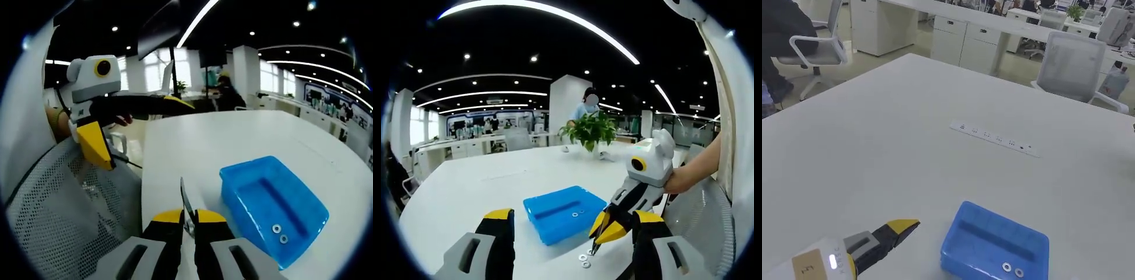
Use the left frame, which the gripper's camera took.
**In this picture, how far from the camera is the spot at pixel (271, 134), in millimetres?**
413 millimetres

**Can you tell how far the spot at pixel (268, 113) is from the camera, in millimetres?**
742 millimetres

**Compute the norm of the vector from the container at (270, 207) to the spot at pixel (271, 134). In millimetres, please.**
363 millimetres

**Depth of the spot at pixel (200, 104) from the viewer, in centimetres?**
246.8 centimetres

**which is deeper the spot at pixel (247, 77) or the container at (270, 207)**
the spot at pixel (247, 77)

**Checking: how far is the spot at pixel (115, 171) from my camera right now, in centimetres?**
19.7 centimetres

